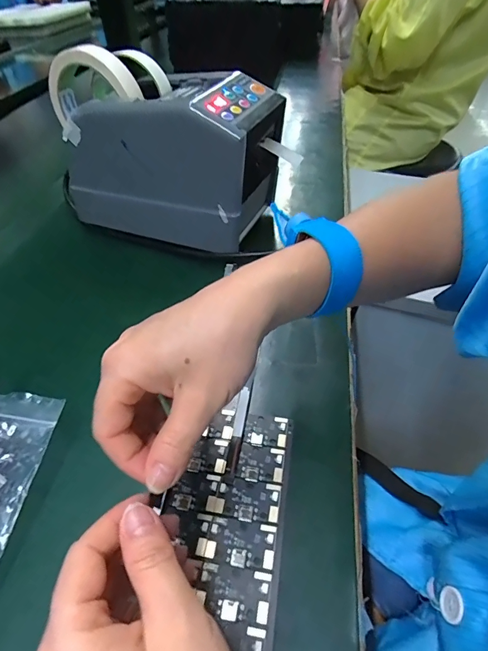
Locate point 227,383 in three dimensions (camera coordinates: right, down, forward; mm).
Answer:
(-7, 24, 156)

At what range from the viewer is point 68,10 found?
139.2 cm

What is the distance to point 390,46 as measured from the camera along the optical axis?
30.15 inches

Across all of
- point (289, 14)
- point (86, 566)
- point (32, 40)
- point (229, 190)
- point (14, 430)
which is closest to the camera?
point (86, 566)

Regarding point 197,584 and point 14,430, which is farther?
point 14,430

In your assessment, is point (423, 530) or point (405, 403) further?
point (405, 403)

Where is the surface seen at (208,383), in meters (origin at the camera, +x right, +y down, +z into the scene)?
(-0.014, 0.023, 0.153)

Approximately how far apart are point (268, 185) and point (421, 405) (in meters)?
0.499

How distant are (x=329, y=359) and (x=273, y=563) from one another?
141 mm

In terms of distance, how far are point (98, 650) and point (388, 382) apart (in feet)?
2.121

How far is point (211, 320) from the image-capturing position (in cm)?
15.1

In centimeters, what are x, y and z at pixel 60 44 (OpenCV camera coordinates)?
(-71.3, -109.2, 147.9)

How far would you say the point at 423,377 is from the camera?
2.141ft

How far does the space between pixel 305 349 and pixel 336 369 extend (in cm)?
2.8

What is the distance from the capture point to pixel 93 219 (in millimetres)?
413

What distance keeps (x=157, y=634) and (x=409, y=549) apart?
331mm

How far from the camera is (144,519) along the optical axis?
14.7cm

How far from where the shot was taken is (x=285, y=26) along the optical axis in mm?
935

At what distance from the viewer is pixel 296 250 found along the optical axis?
0.574 feet

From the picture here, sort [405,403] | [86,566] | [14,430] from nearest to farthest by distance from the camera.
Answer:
[86,566] < [14,430] < [405,403]

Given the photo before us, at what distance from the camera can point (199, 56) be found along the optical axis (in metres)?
0.919

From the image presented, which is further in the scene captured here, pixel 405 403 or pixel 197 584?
pixel 405 403

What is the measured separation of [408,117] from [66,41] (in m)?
1.341
